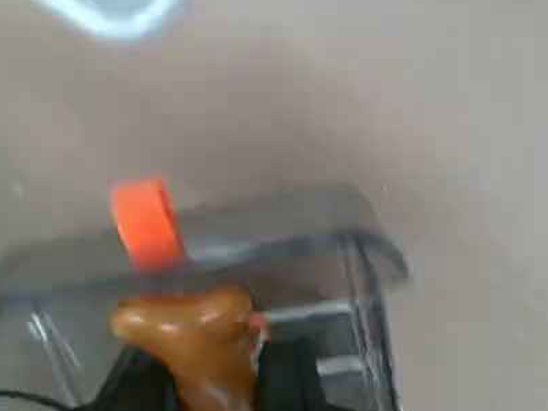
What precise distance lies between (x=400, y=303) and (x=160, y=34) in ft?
0.626

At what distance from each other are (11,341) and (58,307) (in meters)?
0.040

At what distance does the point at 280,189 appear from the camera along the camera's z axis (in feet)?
0.897

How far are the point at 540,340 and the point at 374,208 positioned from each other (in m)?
0.130

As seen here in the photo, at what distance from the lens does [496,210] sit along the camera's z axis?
278mm

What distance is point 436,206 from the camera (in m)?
0.277

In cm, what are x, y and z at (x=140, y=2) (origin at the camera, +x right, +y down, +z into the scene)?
(-6.1, -9.3, 23.6)

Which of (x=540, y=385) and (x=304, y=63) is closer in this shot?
(x=304, y=63)

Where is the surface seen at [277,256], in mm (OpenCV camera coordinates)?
(2, 28, 287)

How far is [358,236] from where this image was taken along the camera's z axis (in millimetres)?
284

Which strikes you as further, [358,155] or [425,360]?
[425,360]

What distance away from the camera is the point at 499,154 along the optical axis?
266 millimetres

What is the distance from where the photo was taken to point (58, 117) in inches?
10.17

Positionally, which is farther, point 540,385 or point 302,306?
point 540,385

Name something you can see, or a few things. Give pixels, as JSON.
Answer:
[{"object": "orange handle", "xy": [143, 225]}]

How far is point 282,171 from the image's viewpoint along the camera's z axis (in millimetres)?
270

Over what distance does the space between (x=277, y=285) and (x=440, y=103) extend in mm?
128

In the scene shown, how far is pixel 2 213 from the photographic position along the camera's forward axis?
10.96 inches
